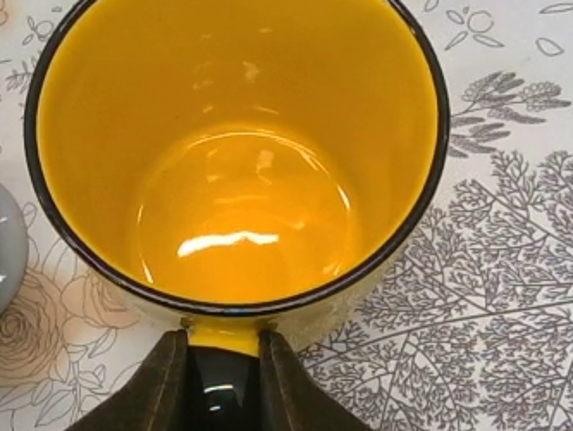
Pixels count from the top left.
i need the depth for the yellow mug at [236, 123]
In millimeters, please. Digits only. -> 187
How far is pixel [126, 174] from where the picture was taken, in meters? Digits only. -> 0.18
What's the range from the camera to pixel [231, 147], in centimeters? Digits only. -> 19
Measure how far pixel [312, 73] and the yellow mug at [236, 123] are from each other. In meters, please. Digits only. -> 0.03
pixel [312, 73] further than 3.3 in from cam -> yes
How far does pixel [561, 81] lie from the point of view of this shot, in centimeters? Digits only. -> 24
